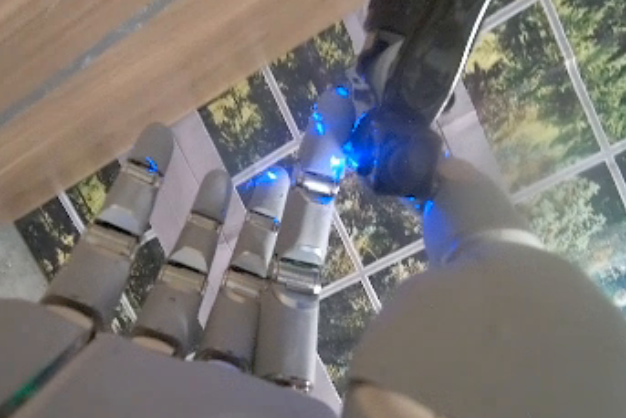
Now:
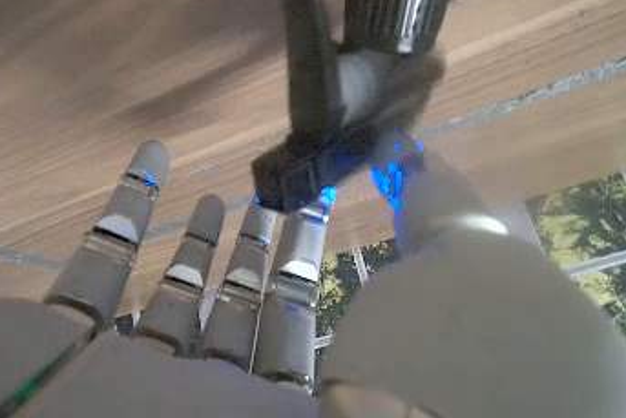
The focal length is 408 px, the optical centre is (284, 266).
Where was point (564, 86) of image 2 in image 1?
out of view
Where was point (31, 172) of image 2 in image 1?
out of view
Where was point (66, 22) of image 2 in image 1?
out of view
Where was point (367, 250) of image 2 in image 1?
[276, 66]
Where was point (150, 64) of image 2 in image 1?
out of view
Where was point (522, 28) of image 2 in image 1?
out of view
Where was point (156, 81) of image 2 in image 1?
out of view
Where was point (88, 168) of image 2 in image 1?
out of view
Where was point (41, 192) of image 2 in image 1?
out of view
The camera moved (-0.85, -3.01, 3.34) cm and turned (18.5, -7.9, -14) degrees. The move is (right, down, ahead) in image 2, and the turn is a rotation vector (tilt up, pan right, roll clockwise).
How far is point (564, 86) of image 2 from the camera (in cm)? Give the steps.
In image 1: out of view, so can't triangulate
Depth by eye ≈ 27.7 cm
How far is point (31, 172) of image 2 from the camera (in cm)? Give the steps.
In image 1: out of view, so can't triangulate
Depth by eye ≈ 25.0 cm
